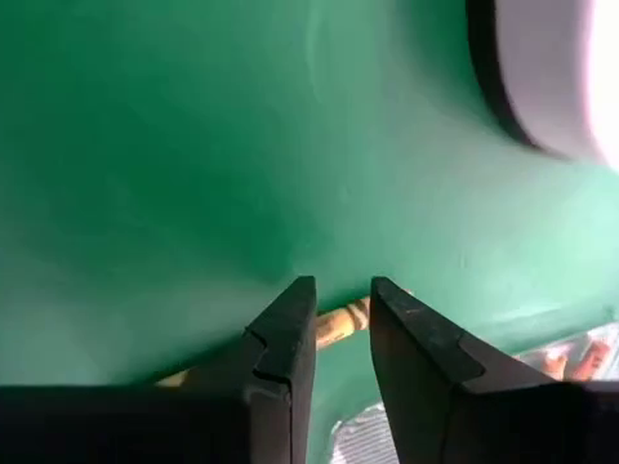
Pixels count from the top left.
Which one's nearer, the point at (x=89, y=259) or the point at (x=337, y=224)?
point at (x=89, y=259)
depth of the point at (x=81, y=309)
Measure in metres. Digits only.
0.093
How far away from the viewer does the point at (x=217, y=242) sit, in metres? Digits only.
0.102
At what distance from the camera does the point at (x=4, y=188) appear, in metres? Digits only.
0.077
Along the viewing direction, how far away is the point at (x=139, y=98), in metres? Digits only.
0.081
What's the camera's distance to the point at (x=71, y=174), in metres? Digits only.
0.081
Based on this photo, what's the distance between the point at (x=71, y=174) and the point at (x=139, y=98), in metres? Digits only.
0.020
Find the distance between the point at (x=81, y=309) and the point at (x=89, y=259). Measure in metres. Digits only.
0.012
